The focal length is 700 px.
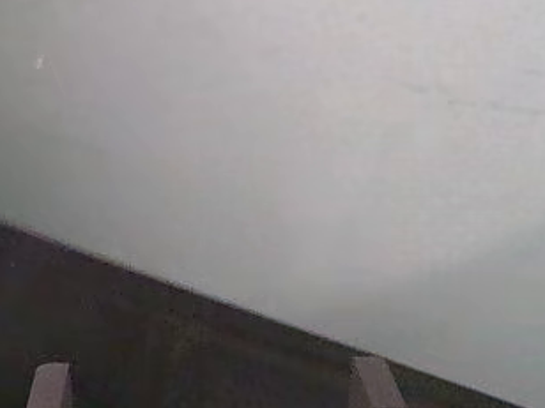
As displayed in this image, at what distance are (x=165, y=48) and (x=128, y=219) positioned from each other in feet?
0.737

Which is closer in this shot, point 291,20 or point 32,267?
point 32,267

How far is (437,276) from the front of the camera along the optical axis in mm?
834

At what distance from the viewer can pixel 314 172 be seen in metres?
0.804

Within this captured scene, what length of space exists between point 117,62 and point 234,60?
13.7 centimetres

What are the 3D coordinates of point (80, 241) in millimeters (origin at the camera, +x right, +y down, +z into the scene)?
(-246, 48, 879)

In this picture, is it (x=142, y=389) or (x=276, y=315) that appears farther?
(x=276, y=315)

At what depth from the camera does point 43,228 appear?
0.878m

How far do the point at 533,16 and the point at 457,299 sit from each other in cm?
32.3

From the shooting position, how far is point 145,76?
782mm

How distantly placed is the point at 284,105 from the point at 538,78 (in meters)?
0.255

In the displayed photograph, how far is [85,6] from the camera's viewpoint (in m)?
0.755

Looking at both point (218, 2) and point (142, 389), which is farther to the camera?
point (218, 2)

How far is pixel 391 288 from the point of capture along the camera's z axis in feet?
2.786

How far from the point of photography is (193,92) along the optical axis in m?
0.783

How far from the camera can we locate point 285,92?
2.528 feet

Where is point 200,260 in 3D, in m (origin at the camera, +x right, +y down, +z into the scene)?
(-0.090, 0.069, 0.870)

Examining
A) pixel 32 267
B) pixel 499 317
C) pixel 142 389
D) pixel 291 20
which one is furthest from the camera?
pixel 499 317

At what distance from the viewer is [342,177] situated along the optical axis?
80.2cm

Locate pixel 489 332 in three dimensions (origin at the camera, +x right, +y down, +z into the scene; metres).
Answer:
(0.240, 0.143, 0.853)

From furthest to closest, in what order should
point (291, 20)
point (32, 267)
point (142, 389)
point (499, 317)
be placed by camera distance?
1. point (499, 317)
2. point (291, 20)
3. point (32, 267)
4. point (142, 389)

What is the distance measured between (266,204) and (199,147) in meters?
0.102

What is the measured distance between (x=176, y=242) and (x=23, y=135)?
0.232 m
